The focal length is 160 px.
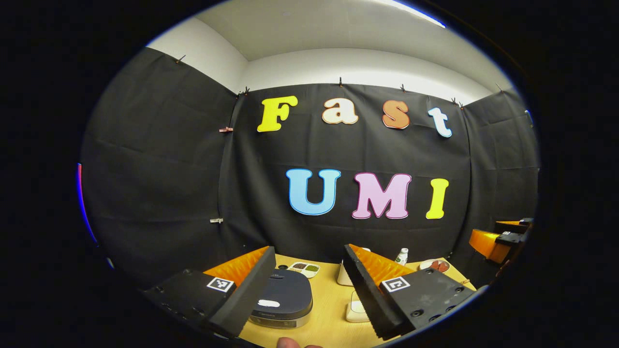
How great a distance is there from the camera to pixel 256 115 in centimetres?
107.8

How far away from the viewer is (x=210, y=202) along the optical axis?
2.971ft

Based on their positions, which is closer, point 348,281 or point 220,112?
point 348,281

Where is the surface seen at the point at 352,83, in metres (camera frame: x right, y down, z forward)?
(0.338, -0.810, 0.962)

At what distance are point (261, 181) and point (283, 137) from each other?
1.196 feet

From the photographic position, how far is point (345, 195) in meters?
0.907

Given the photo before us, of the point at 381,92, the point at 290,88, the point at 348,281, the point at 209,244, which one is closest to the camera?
the point at 348,281

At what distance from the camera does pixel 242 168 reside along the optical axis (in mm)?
1031

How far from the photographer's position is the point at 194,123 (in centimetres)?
74.1

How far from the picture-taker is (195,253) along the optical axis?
2.216ft

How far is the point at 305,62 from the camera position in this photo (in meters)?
1.082

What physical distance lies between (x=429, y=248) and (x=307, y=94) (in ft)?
4.900

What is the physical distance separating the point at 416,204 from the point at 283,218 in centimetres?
84.3

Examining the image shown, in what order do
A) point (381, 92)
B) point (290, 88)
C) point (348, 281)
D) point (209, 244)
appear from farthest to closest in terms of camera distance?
1. point (290, 88)
2. point (381, 92)
3. point (209, 244)
4. point (348, 281)

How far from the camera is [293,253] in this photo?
918mm

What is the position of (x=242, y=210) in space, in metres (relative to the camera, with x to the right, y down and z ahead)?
(-0.482, 0.281, 1.016)

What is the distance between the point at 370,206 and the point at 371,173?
0.737ft

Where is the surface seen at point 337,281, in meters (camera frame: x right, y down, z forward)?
(0.141, 0.600, 0.592)

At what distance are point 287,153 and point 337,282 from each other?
36.34 inches

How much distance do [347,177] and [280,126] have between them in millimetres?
611

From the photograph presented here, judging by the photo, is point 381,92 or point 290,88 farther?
point 290,88

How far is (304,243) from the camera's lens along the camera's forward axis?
91.8 cm

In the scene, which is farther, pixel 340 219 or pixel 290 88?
pixel 290 88
